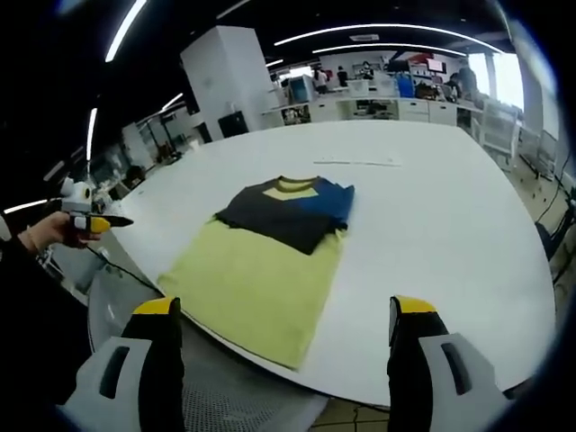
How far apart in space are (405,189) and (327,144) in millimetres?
434

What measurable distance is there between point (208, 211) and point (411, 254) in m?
0.548

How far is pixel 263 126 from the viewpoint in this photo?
2.930 meters

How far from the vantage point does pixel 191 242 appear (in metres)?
0.454

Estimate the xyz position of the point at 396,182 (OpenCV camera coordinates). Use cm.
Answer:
(28.8, -8.9, 42.5)

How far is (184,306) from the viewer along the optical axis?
0.302 meters

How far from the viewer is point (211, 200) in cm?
61.8

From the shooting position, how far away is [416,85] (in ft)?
4.740

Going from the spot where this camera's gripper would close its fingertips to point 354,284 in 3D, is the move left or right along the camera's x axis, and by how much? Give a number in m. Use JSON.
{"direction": "right", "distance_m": 0.094}

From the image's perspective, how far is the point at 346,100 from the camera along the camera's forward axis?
1939 millimetres

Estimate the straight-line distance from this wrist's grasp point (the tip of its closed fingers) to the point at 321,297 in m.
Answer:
0.153

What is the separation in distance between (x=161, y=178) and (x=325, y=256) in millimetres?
1361

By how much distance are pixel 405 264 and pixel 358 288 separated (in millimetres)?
89

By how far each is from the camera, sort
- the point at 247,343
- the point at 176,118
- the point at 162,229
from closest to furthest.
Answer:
1. the point at 247,343
2. the point at 162,229
3. the point at 176,118

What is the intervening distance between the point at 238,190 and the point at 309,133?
0.550 m

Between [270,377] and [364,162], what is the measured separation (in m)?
0.591

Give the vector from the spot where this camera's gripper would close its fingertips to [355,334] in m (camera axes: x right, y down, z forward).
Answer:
(0.081, 0.098, 0.074)

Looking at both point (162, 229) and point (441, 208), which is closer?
point (441, 208)

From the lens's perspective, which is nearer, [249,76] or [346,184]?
[346,184]

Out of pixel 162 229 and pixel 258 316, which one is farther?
pixel 162 229

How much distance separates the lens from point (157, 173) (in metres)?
1.440

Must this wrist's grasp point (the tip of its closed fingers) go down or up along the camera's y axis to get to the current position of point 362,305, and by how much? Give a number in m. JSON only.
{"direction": "down", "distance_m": 0.070}

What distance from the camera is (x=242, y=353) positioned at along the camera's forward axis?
8.57 inches

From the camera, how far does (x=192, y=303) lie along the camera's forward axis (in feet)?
0.995

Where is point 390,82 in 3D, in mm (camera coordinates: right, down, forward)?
(1290, -1641, 1626)

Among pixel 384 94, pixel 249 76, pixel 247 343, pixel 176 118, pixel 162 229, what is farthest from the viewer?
pixel 176 118

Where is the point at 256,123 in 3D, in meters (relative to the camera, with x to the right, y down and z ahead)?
(-0.447, -1.514, 2.827)
